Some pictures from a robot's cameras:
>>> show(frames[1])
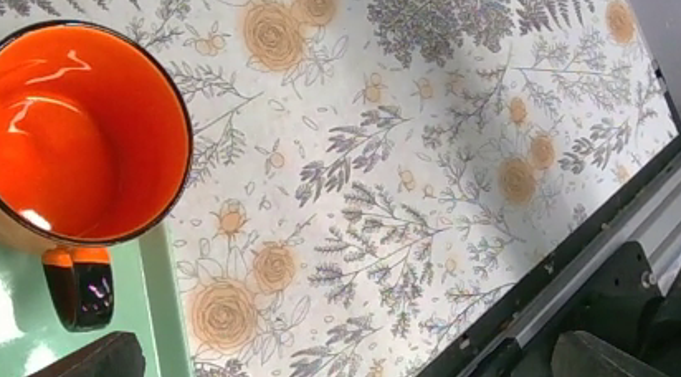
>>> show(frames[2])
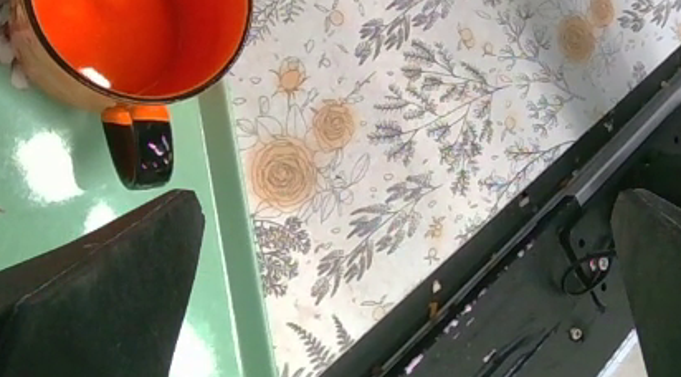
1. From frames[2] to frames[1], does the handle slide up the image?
No.
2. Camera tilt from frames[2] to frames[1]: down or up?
Up.
